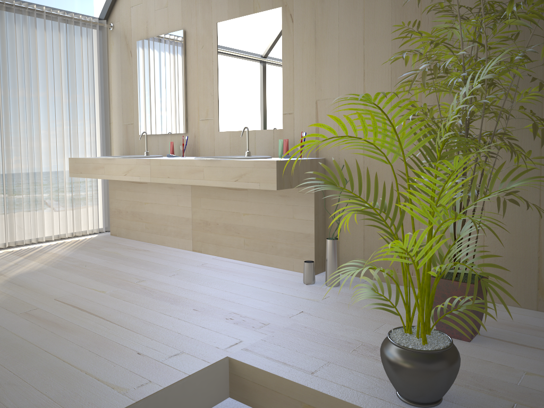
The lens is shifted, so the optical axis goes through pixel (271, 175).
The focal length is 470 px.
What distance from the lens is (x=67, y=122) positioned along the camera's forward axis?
4.33 metres

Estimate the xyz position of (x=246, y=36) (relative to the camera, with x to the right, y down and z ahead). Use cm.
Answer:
(-20, -106, 356)

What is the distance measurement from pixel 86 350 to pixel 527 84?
2.44m

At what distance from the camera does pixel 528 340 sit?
2.05 m

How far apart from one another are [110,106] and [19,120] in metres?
0.95

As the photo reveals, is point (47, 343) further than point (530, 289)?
No

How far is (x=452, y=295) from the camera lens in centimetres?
205

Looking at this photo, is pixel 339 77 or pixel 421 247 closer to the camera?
pixel 421 247

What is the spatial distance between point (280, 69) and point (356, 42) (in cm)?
63

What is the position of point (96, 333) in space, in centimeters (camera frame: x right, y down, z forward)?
(-81, 73, 218)

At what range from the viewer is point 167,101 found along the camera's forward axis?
415 centimetres

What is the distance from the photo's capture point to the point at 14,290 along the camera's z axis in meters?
2.85

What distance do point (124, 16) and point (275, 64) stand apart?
1.96 metres

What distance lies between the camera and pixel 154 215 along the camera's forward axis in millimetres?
4167

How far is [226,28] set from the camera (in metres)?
3.69

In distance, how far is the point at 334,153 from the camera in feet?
10.2

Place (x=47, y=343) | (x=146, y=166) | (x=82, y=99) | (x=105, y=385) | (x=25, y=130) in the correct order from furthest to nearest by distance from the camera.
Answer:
(x=82, y=99)
(x=25, y=130)
(x=146, y=166)
(x=47, y=343)
(x=105, y=385)

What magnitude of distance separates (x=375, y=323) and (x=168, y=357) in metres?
0.98

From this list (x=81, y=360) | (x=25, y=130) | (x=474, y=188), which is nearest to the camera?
(x=474, y=188)

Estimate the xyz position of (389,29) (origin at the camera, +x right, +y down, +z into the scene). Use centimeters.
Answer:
(71, -88, 284)

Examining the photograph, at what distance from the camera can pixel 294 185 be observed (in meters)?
2.91

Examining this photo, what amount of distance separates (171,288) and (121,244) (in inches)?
60.1
